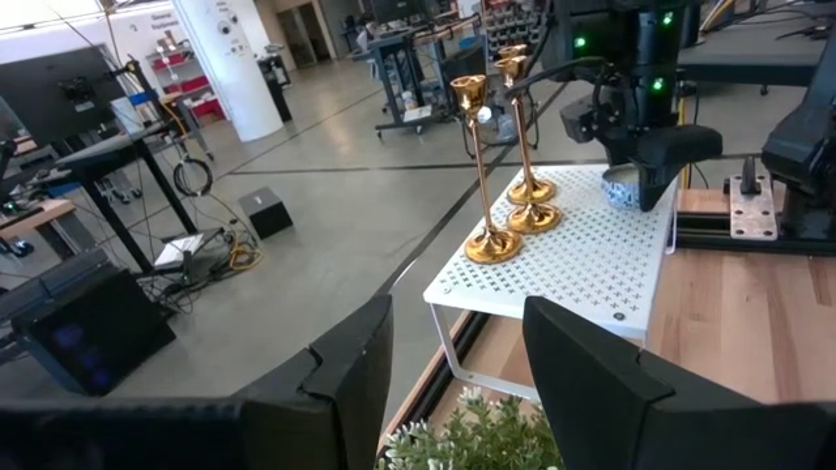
Operator: gripper has to go left to reach the bushy green potted plant? True or false?
Robot: False.
Operator: up or down, end-effector frame, gripper line to the bushy green potted plant, how far
[millimetres]
Robot: Down: 162mm.
Operator: Along the direction of approach, how far does the bushy green potted plant lie ahead of the tips? [millimetres]
Robot: 118mm.
